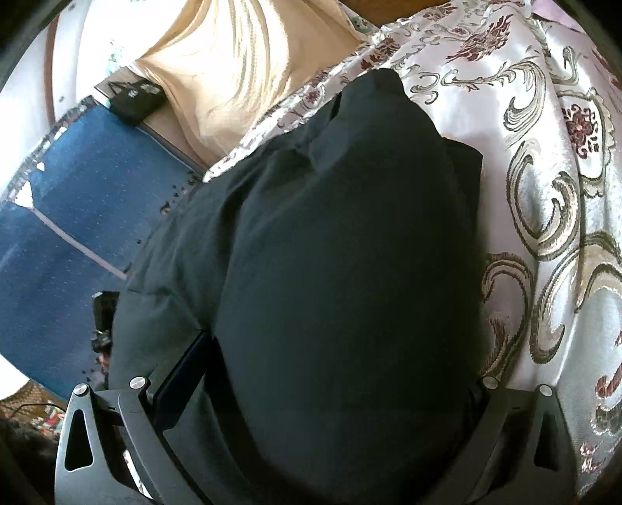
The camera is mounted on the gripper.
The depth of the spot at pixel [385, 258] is 2.7 inches.
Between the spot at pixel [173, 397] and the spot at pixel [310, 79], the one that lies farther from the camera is the spot at pixel [310, 79].
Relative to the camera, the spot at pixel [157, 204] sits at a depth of 39.7 inches.
